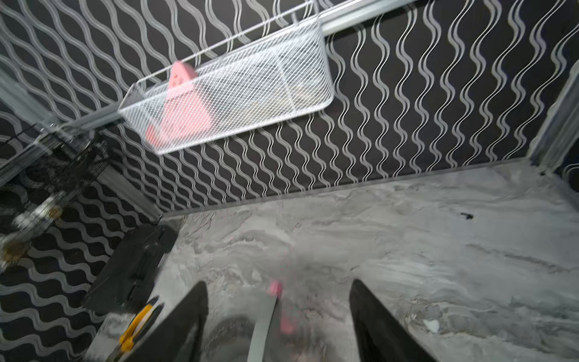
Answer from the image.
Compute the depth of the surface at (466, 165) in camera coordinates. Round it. I'd estimate 53 centimetres.
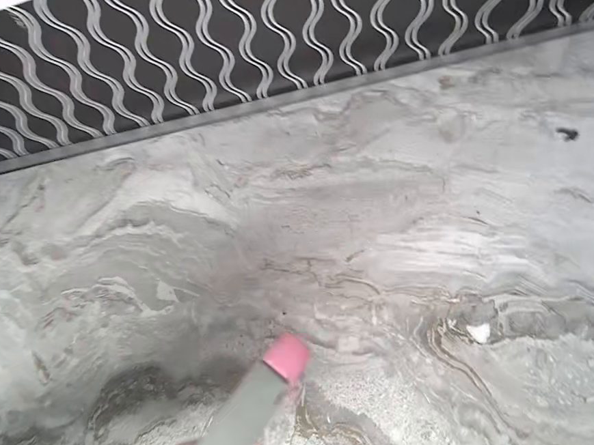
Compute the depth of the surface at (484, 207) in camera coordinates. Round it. I'd estimate 52 centimetres.
